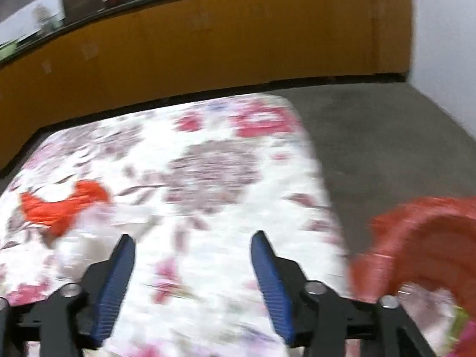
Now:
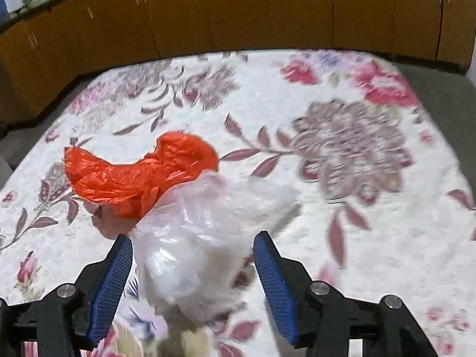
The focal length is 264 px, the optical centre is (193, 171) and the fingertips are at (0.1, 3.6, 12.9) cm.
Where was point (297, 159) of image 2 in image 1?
[165, 189]
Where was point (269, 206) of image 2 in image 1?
[135, 220]
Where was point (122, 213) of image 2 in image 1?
[55, 231]
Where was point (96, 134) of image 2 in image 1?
[45, 184]
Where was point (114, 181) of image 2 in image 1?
[47, 211]
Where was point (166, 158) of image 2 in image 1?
[78, 196]
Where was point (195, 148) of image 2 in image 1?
[92, 189]
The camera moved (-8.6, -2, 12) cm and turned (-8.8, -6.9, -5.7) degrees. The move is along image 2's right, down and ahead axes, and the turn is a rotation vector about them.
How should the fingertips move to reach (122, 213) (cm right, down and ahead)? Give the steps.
In image 1: (55, 231)
Lens distortion: too large to triangulate
Estimated depth ≈ 20.0 cm
Right of the camera ≈ -5.6 cm
Down from the camera ≈ 3.2 cm
From the fingertips = (right, down, depth) - fingertips = (-5.6, 3.2, 20.0) - (0.1, 3.6, 12.9) = (-5.7, -0.4, 7.1) cm
Would closing now pinch that exact spot? no
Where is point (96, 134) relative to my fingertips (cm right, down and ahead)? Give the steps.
In image 1: (45, 184)
Lens distortion: too large to triangulate
Estimated depth ≈ 33.0 cm
Right of the camera ≈ -12.9 cm
Down from the camera ≈ -4.9 cm
From the fingertips = (right, down, depth) - fingertips = (-12.9, -4.9, 33.0) - (0.1, 3.6, 12.9) = (-13.0, -8.5, 20.1) cm
Would closing now pinch that exact spot? no
